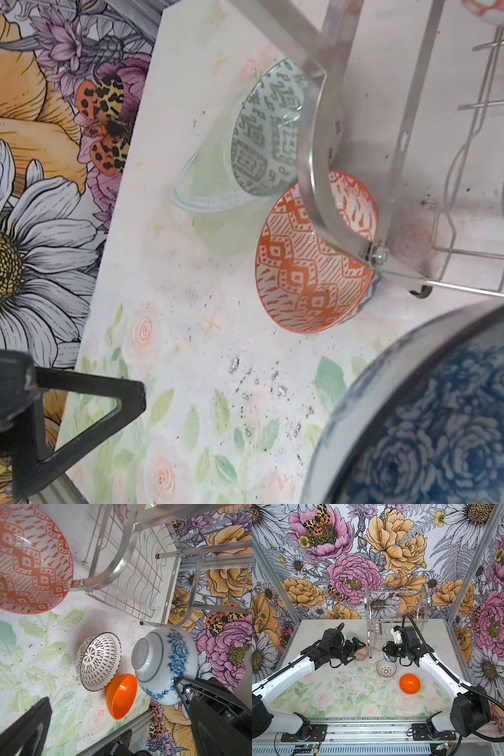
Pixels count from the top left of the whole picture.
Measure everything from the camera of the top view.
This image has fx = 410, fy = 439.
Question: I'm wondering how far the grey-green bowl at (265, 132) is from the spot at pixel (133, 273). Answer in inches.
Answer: 11.8

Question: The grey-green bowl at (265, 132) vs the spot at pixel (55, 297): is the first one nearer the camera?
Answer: Yes.

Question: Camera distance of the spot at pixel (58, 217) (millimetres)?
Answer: 713

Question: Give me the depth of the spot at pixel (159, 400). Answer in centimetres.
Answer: 49.6

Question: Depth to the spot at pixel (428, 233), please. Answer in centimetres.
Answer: 29.5

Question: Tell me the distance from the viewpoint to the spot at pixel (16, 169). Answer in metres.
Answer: 0.672

